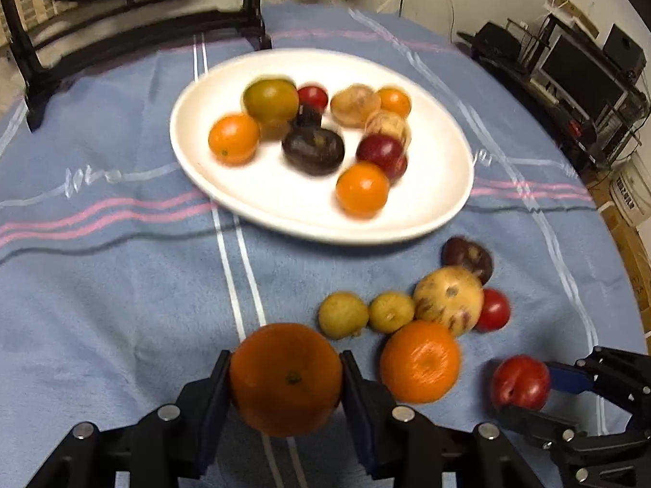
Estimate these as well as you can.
1. To grasp the orange seen at column 285, row 370, what opening width is needed? In millimeters, please. Just the number.
41
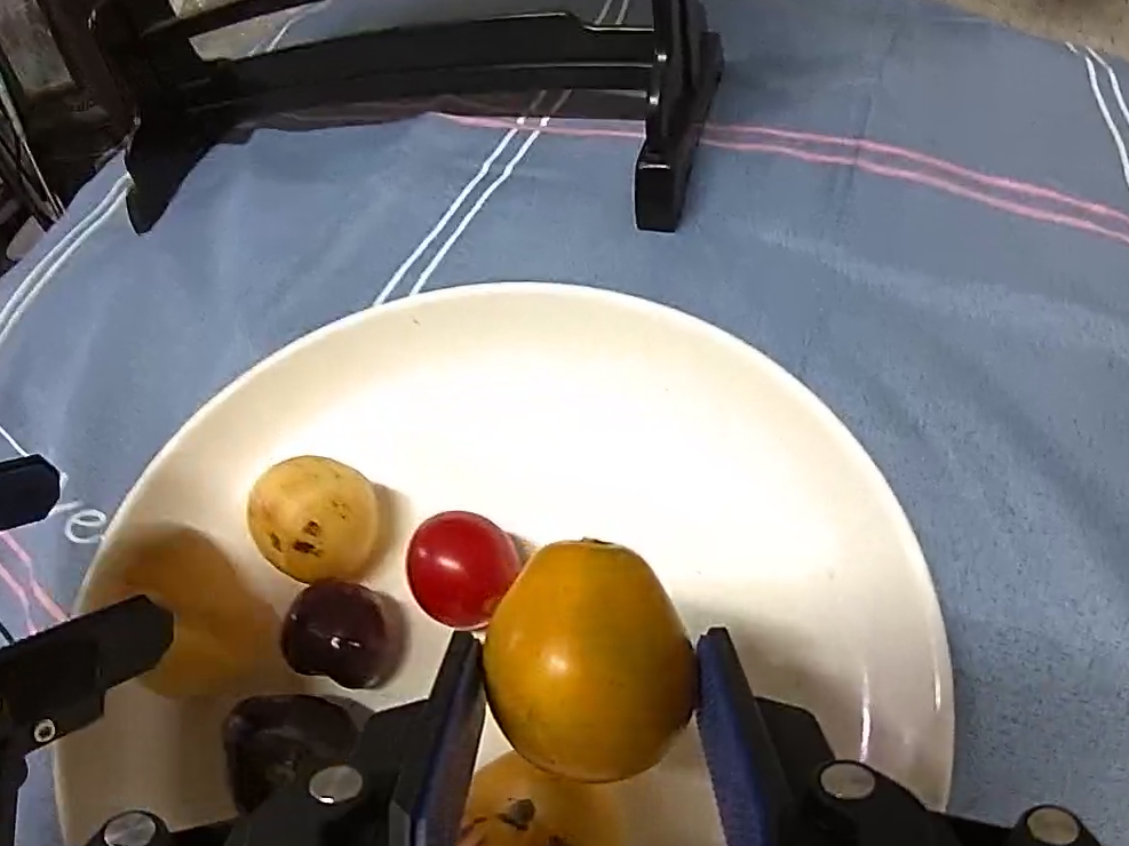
2. To grasp the smooth yellow-orange oval fruit seen at column 586, row 656, what opening width is needed? In millimeters, please. Just the number.
33
